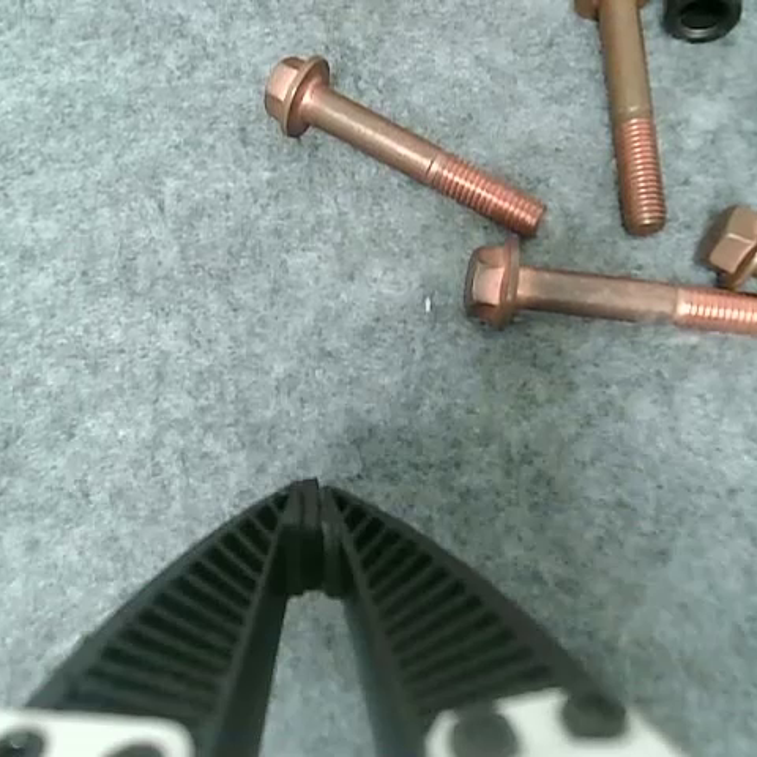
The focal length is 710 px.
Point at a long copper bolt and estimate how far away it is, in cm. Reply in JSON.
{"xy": [300, 101], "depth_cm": 17.5}
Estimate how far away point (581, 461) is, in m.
0.160
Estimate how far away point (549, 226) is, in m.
0.177
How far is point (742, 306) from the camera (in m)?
0.158
